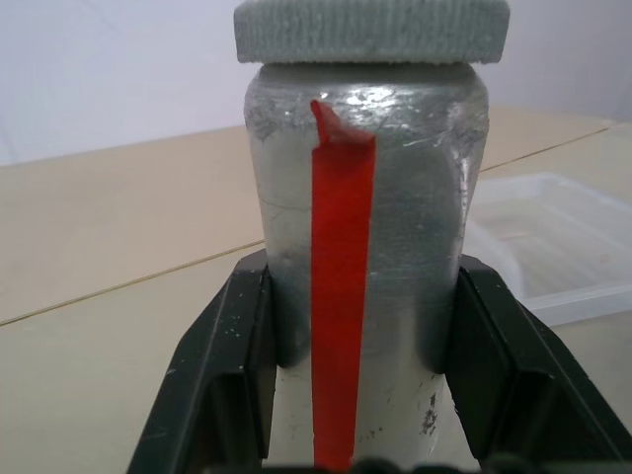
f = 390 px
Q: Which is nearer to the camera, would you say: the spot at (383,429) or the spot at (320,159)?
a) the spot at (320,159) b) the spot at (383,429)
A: a
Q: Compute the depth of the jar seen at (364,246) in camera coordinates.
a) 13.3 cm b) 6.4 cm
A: b
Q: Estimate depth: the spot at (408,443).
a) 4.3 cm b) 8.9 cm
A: b
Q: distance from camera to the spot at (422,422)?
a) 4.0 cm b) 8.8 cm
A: b
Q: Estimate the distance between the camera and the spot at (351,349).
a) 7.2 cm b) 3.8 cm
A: a
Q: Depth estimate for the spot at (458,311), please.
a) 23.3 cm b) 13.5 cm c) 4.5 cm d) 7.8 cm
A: d
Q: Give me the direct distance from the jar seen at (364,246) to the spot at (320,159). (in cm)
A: 1.6 cm
